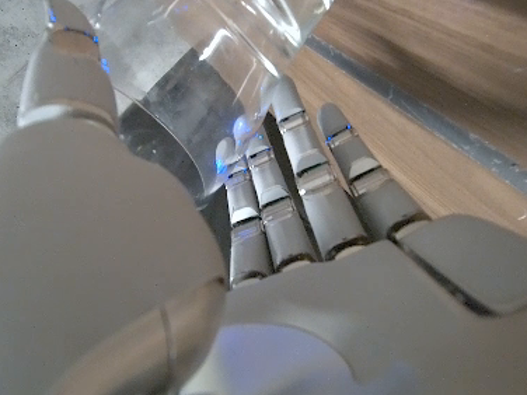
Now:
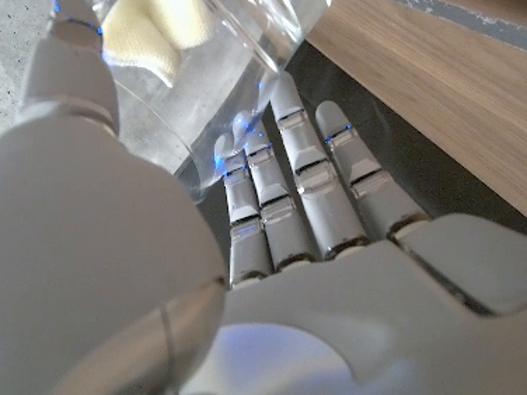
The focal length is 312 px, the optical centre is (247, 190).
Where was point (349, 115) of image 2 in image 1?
hidden
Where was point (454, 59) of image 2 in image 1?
[296, 67]
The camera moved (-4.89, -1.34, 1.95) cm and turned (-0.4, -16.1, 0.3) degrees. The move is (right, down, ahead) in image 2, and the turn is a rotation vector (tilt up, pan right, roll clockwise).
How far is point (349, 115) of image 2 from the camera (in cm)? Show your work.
Match in image 1: hidden, so can't triangulate
Estimated depth ≈ 63.1 cm
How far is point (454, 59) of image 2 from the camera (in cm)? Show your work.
Match in image 1: (296, 67)
Lens distortion: small, but non-square pixels can throw off triangulation
Estimated depth ≈ 28.9 cm
